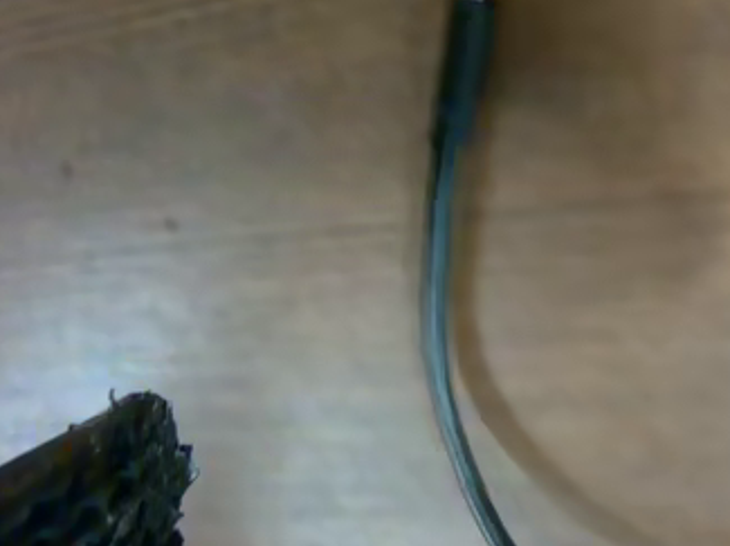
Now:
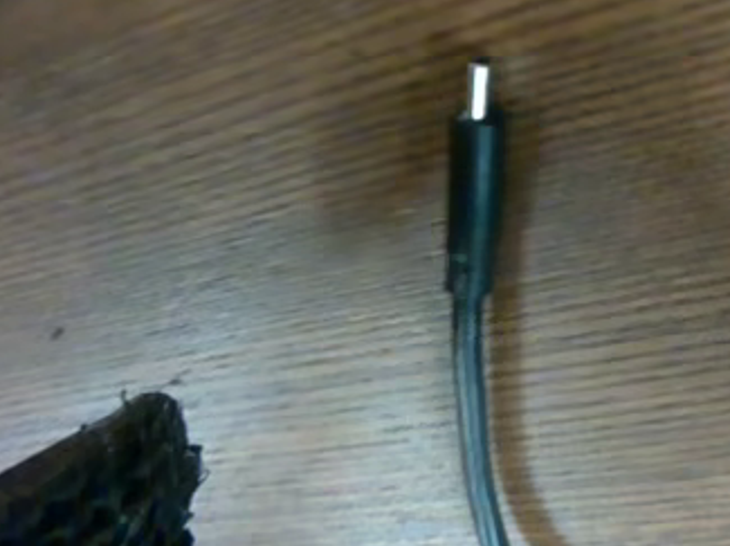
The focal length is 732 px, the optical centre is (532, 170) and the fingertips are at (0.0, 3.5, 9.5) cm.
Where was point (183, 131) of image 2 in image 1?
out of view
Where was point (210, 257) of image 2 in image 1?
[221, 110]
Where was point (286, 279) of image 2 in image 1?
[286, 137]
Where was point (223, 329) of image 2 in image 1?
[224, 180]
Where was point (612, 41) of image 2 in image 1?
out of view
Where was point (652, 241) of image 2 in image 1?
[607, 128]
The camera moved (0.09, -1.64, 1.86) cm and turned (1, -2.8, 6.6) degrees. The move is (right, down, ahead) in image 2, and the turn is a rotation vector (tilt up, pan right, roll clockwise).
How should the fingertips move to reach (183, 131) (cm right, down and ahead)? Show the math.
In image 1: out of view, so can't triangulate
Depth by eye ~ 11.2 cm
Right of the camera = (x - centre x) * depth / focal length = (183 - 532) * 11.2 / 732 = -5.3 cm
Down from the camera = (y - centre y) * depth / focal length = (131 - 170) * 11.2 / 732 = -0.6 cm
Offset = (right, down, depth) - fingertips = (-5.3, -0.6, 11.2) - (0.0, 3.5, 9.5) = (-5.3, -4.1, 1.7) cm
Between the fingers? no
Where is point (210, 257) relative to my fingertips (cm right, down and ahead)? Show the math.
In image 1: (221, 110)
Lens distortion: small
Without the rotation = (221, 110) rotated by (-1, 2.8, -6.6) degrees = (259, 157)
Disparity in y = 157 - 257 = -100 px
Pixels from centre = 157 - 170 = -13 px
Depth = (focal length * move down - pixels from centre * move ahead) / disparity = (732 * (-1.64) - (-13) * 1.86) / (-100) = (-1200.48 - (-24.18)) / (-100) = -1176.3 / (-100) = 11.8 cm
Right of the camera = (x - centre x) * depth / focal length = (210 - 532) * 11.8 / 732 = -5.2 cm
Down from the camera = (y - centre y) * depth / focal length = (257 - 170) * 11.8 / 732 = 1.4 cm
Offset = (right, down, depth) - fingertips = (-5.2, 1.4, 11.8) - (0.0, 3.5, 9.5) = (-5.2, -2.1, 2.3) cm
Between the fingers? no
